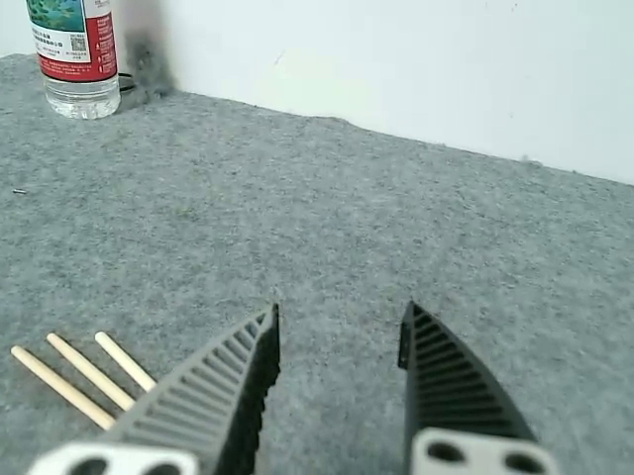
[request] Depth of the spot at pixel (x=23, y=203) from the viewer? Use centimetres. Leave out the unit.
[reply] 31.2
[request] Tell me how far into the scene the spot at pixel (x=261, y=36) sits, measured from the camera. Use centimetres. Leave out the unit.
[reply] 42.3
[request] Which is the closer of the two, the spot at pixel (x=480, y=122) or the spot at pixel (x=324, y=192)?
[reply] spot at pixel (x=324, y=192)
